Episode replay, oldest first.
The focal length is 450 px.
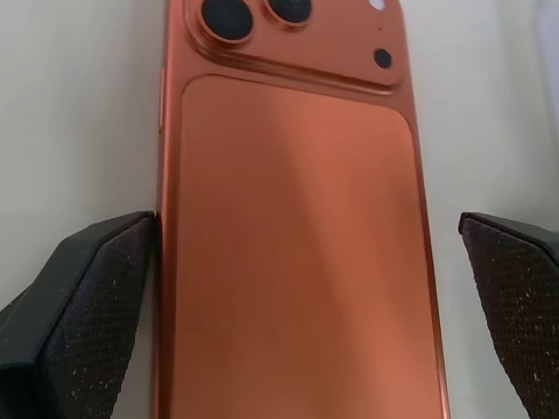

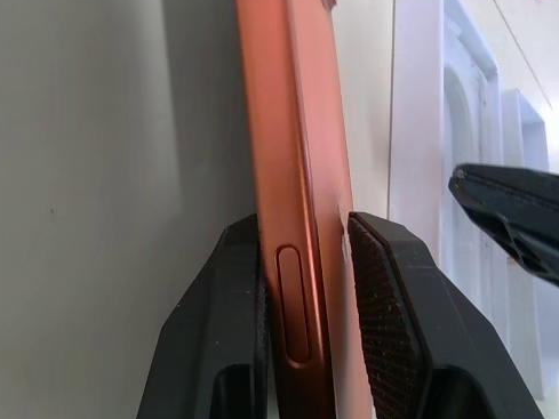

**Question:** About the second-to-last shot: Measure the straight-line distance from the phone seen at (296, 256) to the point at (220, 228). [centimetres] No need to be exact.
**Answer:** I'd say 2cm.

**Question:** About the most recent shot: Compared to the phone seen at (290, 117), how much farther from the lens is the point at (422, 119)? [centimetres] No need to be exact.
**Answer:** 11cm more distance.

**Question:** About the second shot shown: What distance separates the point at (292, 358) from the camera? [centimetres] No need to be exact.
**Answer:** 7cm.

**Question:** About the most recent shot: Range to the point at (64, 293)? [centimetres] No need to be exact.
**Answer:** Roughly 8cm from the viewpoint.

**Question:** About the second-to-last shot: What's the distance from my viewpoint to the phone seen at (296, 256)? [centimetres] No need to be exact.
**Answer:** Maybe 10cm.

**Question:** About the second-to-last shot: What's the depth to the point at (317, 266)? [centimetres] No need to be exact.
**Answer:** Maybe 11cm.

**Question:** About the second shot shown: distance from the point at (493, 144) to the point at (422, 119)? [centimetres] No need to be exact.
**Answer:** Just about 11cm.

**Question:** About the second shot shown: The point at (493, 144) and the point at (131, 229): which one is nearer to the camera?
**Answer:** The closer one is the point at (131, 229).

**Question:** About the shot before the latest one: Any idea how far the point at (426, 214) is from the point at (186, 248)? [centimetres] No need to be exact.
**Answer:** I get 7cm.

